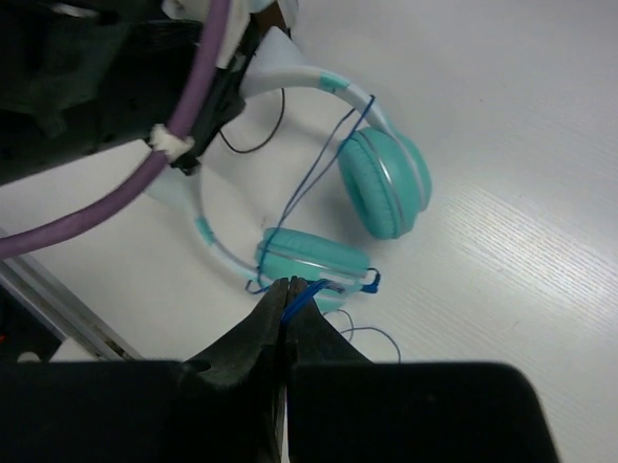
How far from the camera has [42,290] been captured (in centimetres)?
45.8

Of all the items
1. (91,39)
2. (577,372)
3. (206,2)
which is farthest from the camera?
(577,372)

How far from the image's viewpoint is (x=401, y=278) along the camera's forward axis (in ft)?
1.252

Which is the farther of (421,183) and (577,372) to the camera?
(577,372)

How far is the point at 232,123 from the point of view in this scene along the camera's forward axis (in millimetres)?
442

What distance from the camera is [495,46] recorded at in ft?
1.298

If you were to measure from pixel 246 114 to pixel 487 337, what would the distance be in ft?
1.051

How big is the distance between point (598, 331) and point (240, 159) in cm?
36.1

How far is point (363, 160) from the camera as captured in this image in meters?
0.283

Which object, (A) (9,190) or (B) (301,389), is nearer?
(B) (301,389)

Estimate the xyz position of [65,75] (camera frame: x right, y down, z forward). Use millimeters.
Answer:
(-79, -50, 132)

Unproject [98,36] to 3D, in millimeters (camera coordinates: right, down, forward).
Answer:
(-65, -60, 126)

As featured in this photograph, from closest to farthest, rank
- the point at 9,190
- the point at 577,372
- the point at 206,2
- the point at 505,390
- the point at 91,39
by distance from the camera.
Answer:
the point at 505,390 → the point at 91,39 → the point at 206,2 → the point at 577,372 → the point at 9,190

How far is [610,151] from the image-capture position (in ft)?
1.181

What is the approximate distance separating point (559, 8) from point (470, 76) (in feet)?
0.335

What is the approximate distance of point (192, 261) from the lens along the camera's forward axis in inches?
16.83

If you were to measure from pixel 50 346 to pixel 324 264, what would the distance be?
344mm

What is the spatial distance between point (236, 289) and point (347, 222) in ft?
0.422

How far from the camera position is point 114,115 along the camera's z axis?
0.186 m

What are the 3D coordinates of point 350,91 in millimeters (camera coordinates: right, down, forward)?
(31, -105, 311)

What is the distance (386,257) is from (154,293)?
0.241m

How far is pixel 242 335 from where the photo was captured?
9.2 centimetres

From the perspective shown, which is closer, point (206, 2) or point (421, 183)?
point (206, 2)
